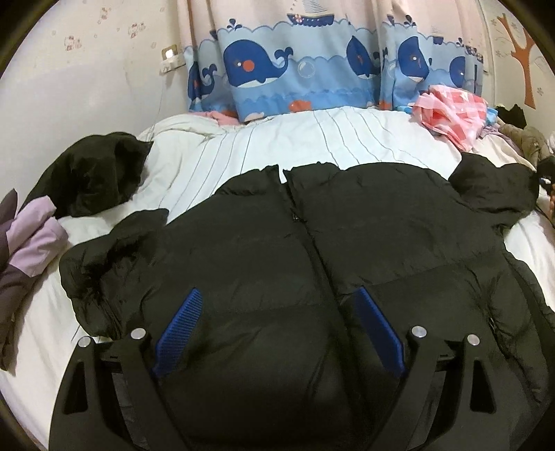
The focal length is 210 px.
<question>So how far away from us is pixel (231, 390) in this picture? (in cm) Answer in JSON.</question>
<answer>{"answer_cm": 12}</answer>
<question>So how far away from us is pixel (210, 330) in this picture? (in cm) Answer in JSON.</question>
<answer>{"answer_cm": 17}</answer>
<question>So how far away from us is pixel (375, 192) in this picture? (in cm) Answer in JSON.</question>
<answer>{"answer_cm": 31}</answer>
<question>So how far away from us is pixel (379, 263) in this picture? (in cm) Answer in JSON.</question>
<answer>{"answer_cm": 22}</answer>
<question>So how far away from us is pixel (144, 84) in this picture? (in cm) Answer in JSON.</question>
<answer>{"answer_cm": 79}</answer>
